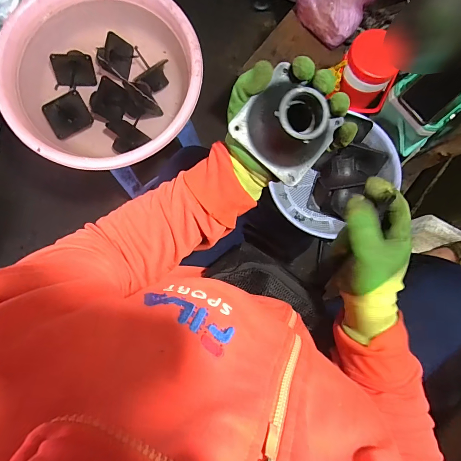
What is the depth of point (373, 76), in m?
0.604
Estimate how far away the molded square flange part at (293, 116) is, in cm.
30.0
